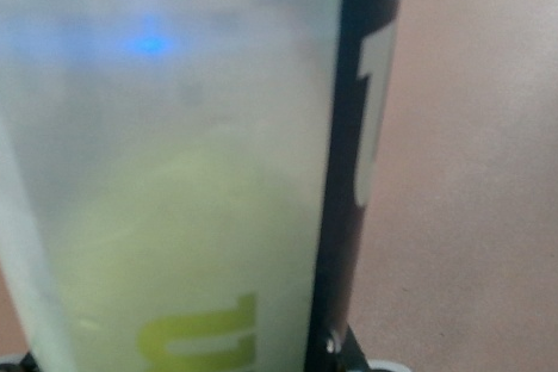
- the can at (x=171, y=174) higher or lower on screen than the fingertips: higher
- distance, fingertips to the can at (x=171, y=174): 11.4 cm
